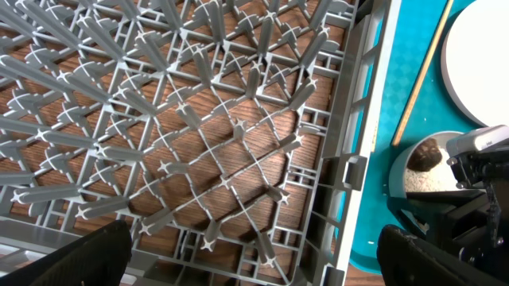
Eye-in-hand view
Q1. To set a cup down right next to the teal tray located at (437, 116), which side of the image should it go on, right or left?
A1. right

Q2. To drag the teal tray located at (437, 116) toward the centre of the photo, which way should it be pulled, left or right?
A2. left

